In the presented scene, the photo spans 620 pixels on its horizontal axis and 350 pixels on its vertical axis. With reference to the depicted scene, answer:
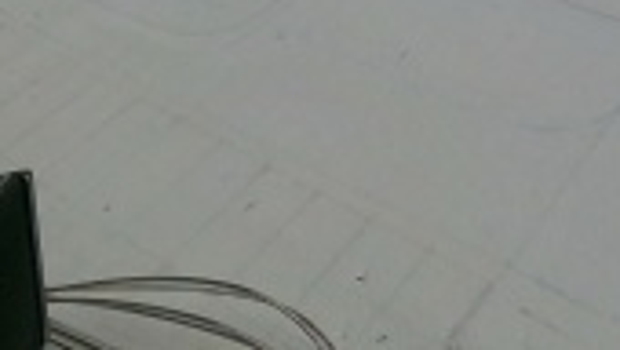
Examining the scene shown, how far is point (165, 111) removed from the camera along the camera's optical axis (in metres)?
0.271

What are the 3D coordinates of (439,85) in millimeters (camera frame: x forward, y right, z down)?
(275, 44, -31)

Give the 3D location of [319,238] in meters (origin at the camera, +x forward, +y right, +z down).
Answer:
(0.231, 0.002, 0.019)

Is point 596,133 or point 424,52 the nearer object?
point 596,133

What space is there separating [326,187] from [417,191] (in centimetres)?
2.7

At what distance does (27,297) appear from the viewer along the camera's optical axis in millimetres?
93

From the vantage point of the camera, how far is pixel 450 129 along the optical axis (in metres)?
0.260

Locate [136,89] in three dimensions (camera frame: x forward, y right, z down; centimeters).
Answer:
(28.0, -6.2, -3.1)

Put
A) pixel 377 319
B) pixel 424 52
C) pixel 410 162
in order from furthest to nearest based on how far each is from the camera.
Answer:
pixel 424 52 > pixel 410 162 > pixel 377 319

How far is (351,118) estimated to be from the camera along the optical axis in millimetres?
265

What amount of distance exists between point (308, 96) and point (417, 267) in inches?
3.15

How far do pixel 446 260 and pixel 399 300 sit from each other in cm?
1.9

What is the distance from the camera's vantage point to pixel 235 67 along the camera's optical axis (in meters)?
0.286

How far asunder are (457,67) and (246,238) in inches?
4.07

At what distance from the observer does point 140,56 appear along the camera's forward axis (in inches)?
11.51

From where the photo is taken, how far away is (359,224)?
234mm

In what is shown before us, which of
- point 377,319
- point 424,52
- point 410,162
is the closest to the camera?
point 377,319

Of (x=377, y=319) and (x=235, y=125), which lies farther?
(x=235, y=125)

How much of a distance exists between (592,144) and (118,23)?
0.179 metres

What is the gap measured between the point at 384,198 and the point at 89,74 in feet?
0.398

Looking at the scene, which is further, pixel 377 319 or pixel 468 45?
pixel 468 45

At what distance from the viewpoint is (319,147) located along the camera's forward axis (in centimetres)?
25.7

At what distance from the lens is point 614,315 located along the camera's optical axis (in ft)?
0.689
